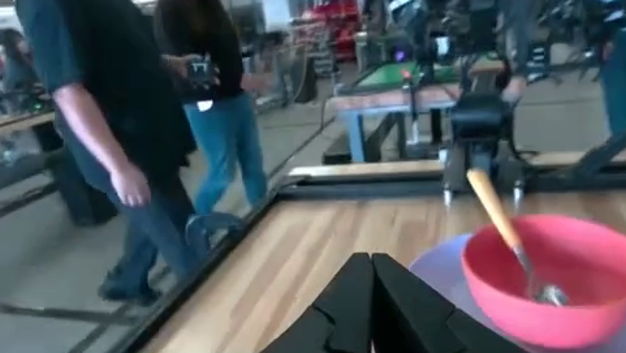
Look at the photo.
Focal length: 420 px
[request] Point (424, 202) is less than 100 centimetres from camera, true?
[reply] Yes.
[request] the camera and point (67, 332) more than 300 centimetres apart?
[reply] No.
[request] Which object has the greater depth, point (495, 292) or point (83, 254)?
[reply] Point (83, 254).
